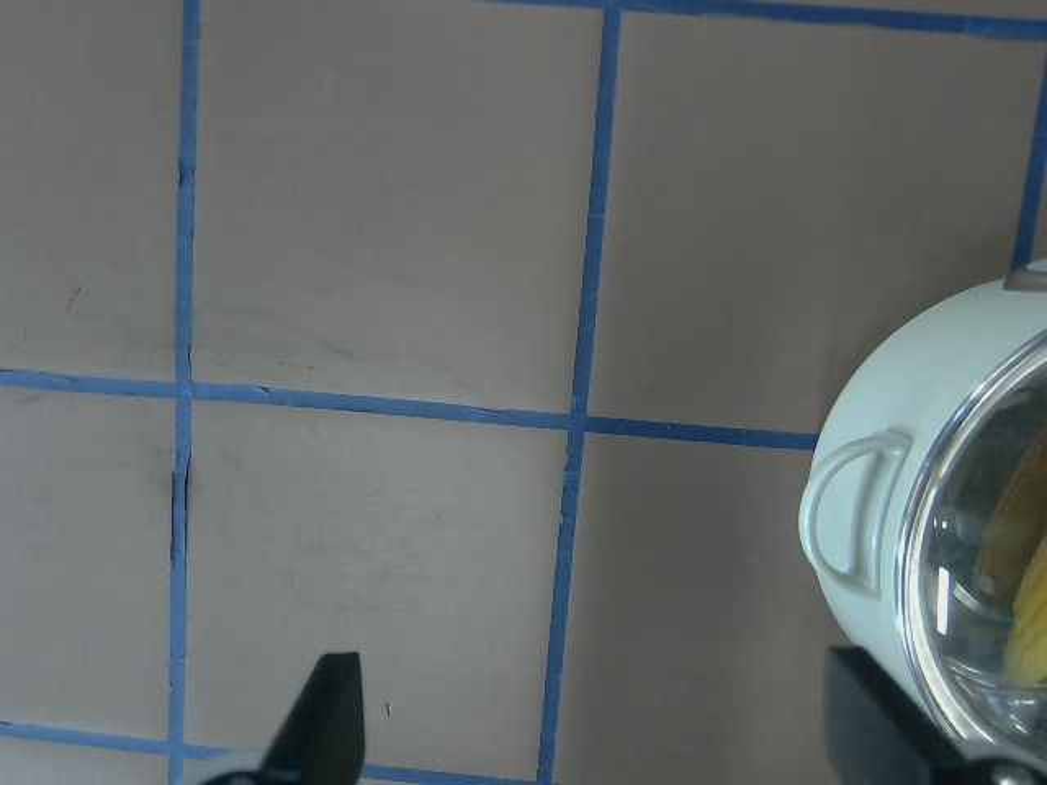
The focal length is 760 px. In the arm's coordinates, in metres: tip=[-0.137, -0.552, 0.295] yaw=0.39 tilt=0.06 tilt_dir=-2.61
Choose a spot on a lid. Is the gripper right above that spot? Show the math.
Lid: pixel (972, 592)
Where the gripper would land: (578, 435)
Gap right in the image ~ 0.207 m
Gap up in the image ~ -0.074 m
Image right, in the arm's axes = (cos(yaw), sin(yaw)) = (cos(0.39), sin(0.39)) = (0.925, 0.380)
Image up, in the arm's axes = (-sin(yaw), cos(yaw)) = (-0.380, 0.925)
Move = gap right * image right + gap up * image up = 0.207 * (0.925, 0.380) + (-0.074) * (-0.380, 0.925) = (0.220, 0.010) m
Target = tip + move = (-0.137, -0.552) + (0.220, 0.010) = (0.083, -0.542) m
Distance to move = sqrt(0.220**2 + 0.010**2) = 0.220 m
Lined up (within 0.02 m)? 0.220 >= 0.02, so no
